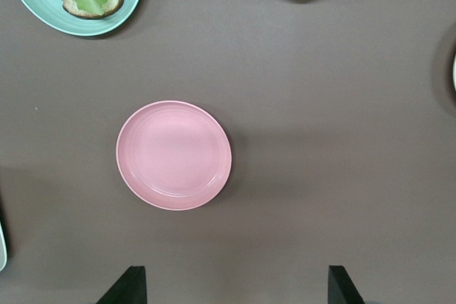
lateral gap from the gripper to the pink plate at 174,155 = left by 14 centimeters
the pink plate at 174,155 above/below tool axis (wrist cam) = up by 3 centimeters
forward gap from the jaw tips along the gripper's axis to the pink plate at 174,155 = 39 centimeters
